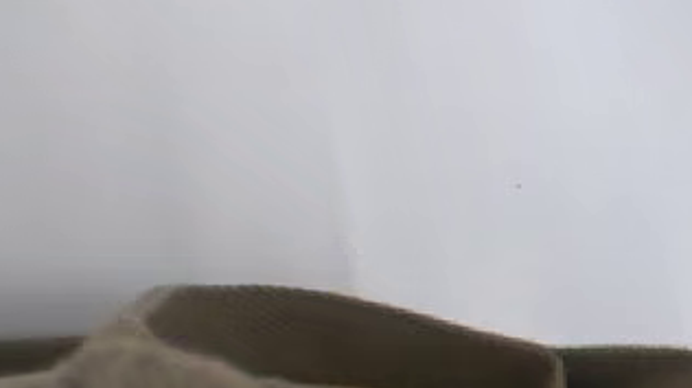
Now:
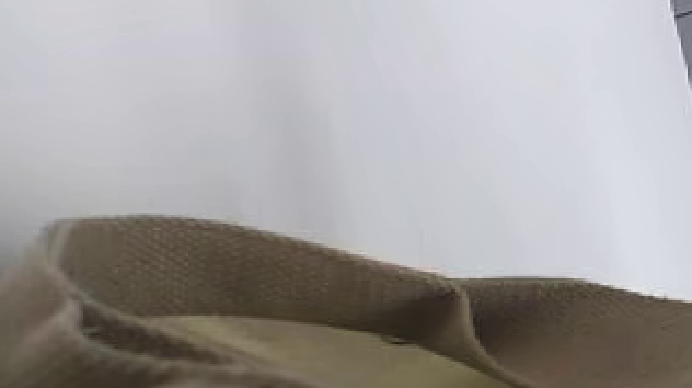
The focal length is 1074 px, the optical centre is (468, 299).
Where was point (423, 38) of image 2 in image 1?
[544, 119]
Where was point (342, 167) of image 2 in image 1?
[460, 239]
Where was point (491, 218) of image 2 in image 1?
[598, 299]
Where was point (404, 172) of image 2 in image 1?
[517, 247]
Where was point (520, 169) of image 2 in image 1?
[628, 253]
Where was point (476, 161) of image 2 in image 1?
[587, 242]
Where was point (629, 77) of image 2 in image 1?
out of view
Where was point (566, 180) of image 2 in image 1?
[672, 267]
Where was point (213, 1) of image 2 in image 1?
[353, 72]
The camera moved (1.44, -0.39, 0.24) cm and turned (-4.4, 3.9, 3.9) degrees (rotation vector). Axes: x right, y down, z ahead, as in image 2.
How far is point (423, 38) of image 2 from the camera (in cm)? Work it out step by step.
In image 1: (544, 119)
Lens distortion: small
Without the rotation = (544, 119) rotated by (4.4, -3.9, -3.9) degrees = (456, 31)
Disparity in x = 456 - 423 = 33 px
Pixels from centre = 456 - 468 = -12 px
Depth = (focal length * move right - pixels from centre * move ahead) / disparity = (1074 * 1.44 - (-12) * 0.24) / 33 = (1546.56 - (-2.88)) / 33 = 1549.44 / 33 = 47.0 cm
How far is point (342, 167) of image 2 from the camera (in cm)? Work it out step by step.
In image 1: (460, 239)
Lens distortion: small
Without the rotation = (460, 239) rotated by (4.4, -3.9, -3.9) degrees = (379, 159)
Disparity in x = 379 - 342 = 37 px
Pixels from centre = 379 - 468 = -89 px
Depth = (focal length * move right - pixels from centre * move ahead) / disparity = (1074 * 1.44 - (-89) * 0.24) / 37 = (1546.56 - (-21.36)) / 37 = 1567.92 / 37 = 42.4 cm
